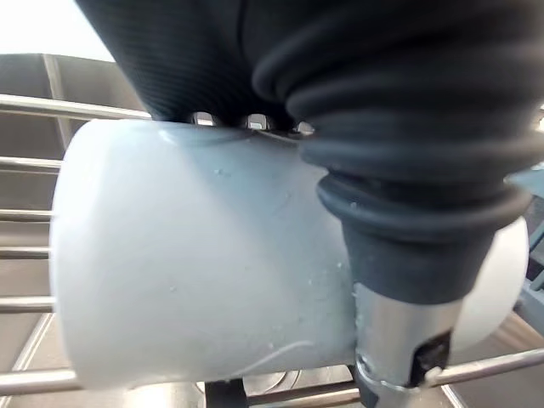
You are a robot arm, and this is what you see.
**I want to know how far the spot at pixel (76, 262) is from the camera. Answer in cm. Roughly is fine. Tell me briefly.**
The camera is 6 cm from the spot at pixel (76, 262).

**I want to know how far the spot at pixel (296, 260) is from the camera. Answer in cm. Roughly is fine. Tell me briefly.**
The camera is 8 cm from the spot at pixel (296, 260).

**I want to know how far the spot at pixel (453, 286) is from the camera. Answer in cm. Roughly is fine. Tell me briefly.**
The camera is 6 cm from the spot at pixel (453, 286).

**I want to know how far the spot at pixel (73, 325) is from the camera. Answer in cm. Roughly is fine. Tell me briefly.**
The camera is 6 cm from the spot at pixel (73, 325).

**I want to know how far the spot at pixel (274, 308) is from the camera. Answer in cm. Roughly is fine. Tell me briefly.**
The camera is 7 cm from the spot at pixel (274, 308).

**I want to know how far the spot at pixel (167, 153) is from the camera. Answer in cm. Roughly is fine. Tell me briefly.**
The camera is 7 cm from the spot at pixel (167, 153).

